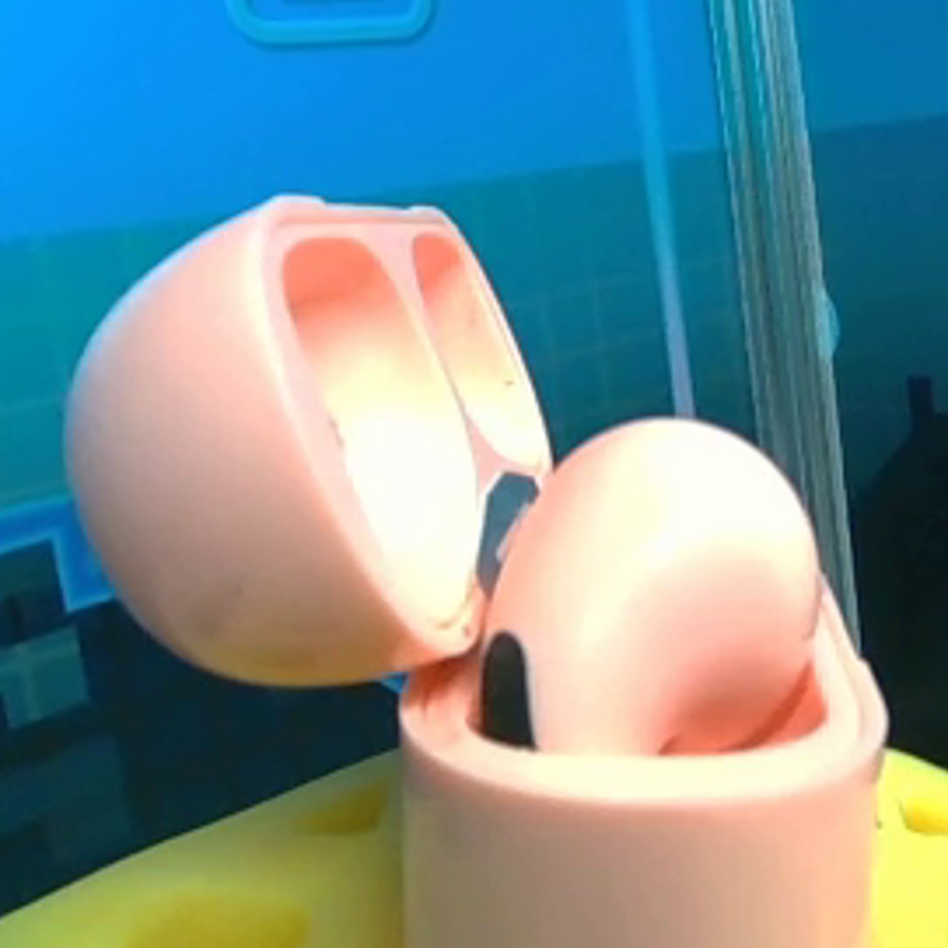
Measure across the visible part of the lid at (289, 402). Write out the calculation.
Actual size ≈ 2.2 cm
Edge pixels: (223, 226), (390, 672)
Size in the image = √((390 - 223)² + (672 - 226)²) = 476 px
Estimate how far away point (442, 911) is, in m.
0.05
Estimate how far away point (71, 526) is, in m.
0.57
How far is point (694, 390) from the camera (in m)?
0.82
